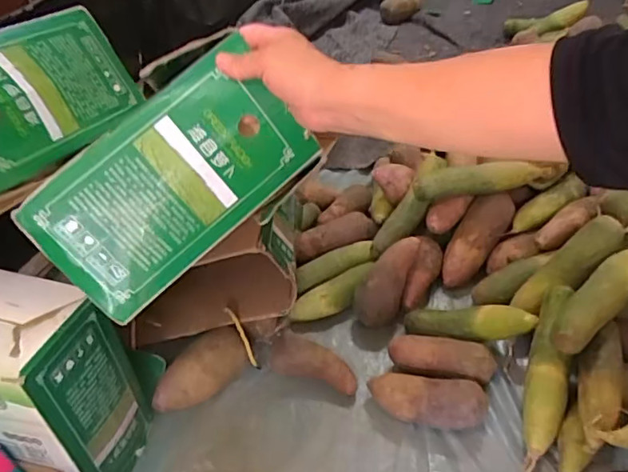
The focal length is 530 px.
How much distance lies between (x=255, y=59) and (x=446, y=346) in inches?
20.82

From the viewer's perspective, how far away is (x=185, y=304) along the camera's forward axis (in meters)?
0.886

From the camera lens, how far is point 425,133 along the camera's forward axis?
0.406 meters

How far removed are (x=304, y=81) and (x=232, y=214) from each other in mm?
150

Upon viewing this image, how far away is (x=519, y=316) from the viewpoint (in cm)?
78.4

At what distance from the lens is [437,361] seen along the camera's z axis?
2.536 feet

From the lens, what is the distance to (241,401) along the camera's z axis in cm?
80.9

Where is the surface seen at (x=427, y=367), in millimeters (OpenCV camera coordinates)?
(165, 190, 770)

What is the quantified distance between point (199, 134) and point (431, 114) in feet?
0.672

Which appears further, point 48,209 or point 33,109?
point 33,109

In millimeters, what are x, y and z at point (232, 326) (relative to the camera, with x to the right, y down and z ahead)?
(-126, 141, 825)

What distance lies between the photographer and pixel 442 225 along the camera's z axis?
91.9 cm

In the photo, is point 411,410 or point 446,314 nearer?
point 411,410

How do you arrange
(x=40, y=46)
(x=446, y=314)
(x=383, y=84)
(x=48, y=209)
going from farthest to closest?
(x=446, y=314)
(x=40, y=46)
(x=48, y=209)
(x=383, y=84)

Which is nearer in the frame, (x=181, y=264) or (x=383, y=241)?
(x=181, y=264)

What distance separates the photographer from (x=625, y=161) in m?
0.320

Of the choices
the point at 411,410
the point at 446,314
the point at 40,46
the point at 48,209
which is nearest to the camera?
the point at 48,209

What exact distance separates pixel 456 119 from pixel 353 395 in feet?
1.699

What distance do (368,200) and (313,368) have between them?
1.310ft

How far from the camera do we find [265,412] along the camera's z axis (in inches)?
31.13

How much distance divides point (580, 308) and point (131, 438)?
2.054 feet

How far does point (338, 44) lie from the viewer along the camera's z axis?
181.2 centimetres

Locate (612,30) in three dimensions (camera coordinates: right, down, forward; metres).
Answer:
(0.181, -0.124, 0.323)
